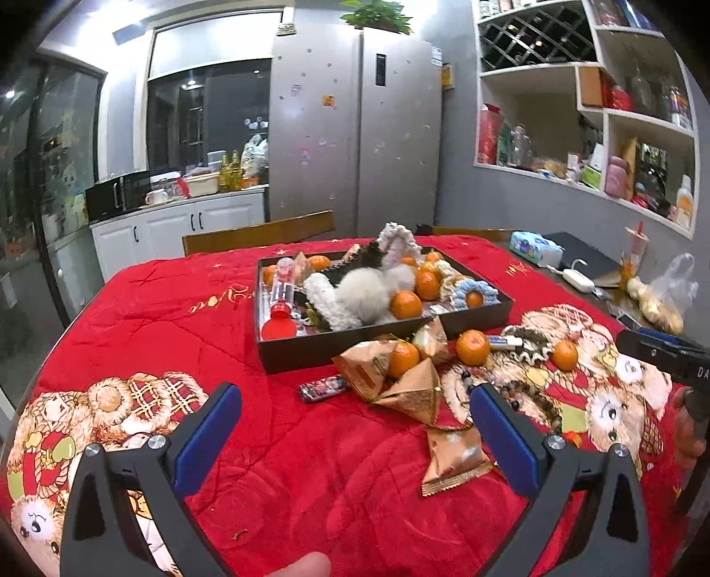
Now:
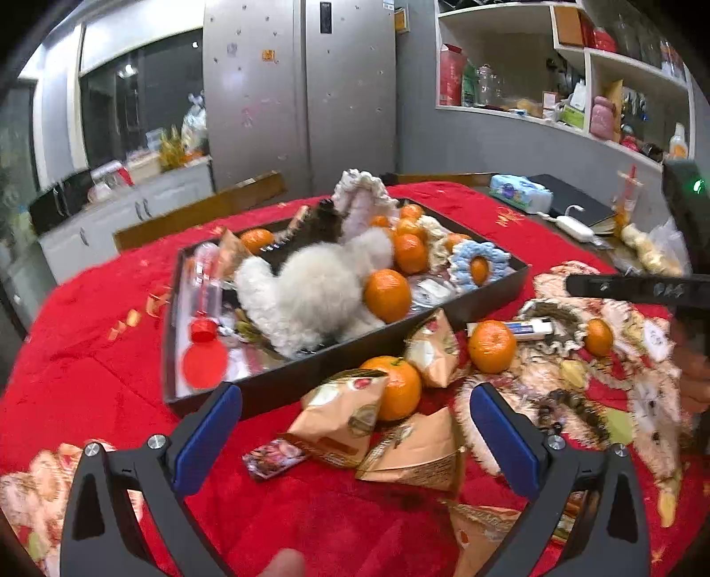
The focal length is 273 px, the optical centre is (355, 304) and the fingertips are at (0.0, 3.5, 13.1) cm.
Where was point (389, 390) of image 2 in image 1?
[397, 354]
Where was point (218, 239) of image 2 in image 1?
[292, 256]
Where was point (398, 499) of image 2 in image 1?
[395, 423]
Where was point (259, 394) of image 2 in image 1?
[317, 349]
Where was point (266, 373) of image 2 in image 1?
[326, 334]
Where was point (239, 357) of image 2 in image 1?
[303, 332]
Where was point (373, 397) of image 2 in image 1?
[388, 350]
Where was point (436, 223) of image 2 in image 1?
[447, 265]
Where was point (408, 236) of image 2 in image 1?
[427, 274]
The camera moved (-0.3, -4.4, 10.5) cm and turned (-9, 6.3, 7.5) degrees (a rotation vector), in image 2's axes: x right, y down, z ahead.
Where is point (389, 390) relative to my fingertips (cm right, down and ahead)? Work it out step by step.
In image 1: (397, 354)
Lens distortion: small
Corrected for the turn = (397, 354) rotated by (9, -6.3, -7.5) degrees = (370, 307)
Shift in y = 307 − 390 = -83 px
Pixels from centre = 307 − 304 = 3 px
Depth = (focal length × move down − pixels from centre × move ahead) ÷ shift = (273 × (-4.4) − 3 × 10.5) ÷ (-83) = (-1201.2 − 31.5) ÷ (-83) = -1232.7 ÷ (-83) = 14.9 cm
Right of the camera ≈ 1.9 cm
Down from the camera ≈ 4.9 cm
From the fingertips = (right, down, depth) − fingertips = (1.9, 4.9, 14.9) − (0.0, 3.5, 13.1) = (1.9, 1.4, 1.8) cm
Between the fingers? maybe
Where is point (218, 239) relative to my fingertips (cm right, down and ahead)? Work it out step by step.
In image 1: (292, 256)
Lens distortion: too large to triangulate
Depth ≈ 28.1 cm
Right of the camera ≈ -15.9 cm
Down from the camera ≈ -7.5 cm
From the fingertips = (right, down, depth) − fingertips = (-15.9, -7.5, 28.1) − (0.0, 3.5, 13.1) = (-15.9, -11.0, 15.0) cm
Between the fingers? no
